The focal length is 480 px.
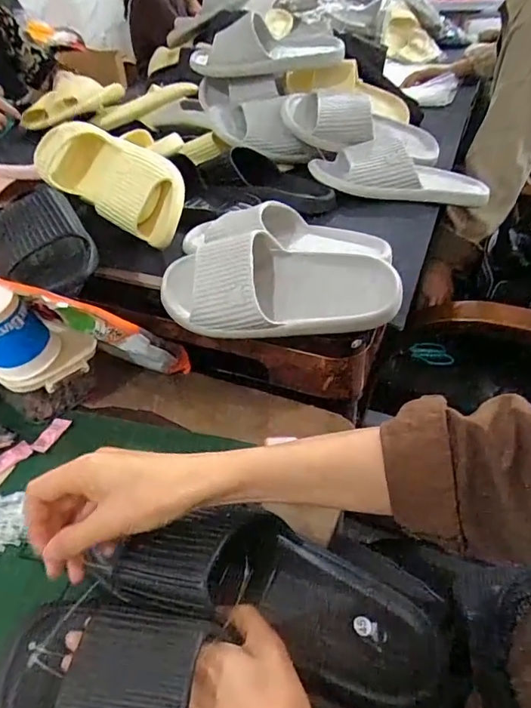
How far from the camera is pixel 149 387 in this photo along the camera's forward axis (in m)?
0.591

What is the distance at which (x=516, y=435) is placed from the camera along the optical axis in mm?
315

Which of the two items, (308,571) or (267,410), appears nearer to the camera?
(308,571)

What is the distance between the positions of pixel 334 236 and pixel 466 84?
995mm

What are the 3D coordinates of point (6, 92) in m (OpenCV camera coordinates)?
(-0.696, -0.703, 1.269)

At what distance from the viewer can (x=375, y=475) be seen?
0.345m

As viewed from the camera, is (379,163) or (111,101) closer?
(379,163)

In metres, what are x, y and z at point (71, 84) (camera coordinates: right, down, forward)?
(-0.444, -0.617, 1.081)

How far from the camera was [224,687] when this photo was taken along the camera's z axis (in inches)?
11.54

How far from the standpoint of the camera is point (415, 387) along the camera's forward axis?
41.62 inches

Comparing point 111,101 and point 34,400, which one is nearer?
point 34,400

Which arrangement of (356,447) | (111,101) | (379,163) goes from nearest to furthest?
(356,447), (379,163), (111,101)

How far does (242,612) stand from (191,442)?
0.688ft

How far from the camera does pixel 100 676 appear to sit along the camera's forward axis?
32.0 centimetres

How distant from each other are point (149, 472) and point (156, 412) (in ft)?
0.732

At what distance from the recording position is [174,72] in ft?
4.289

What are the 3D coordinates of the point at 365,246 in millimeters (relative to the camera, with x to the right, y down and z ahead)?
(125, -135, 601)

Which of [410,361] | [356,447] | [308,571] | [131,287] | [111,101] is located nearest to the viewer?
[356,447]

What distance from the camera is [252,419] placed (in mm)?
544

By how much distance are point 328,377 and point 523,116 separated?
0.964m

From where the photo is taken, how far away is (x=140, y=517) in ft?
1.066

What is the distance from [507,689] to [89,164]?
72.8cm

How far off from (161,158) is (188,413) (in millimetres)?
346
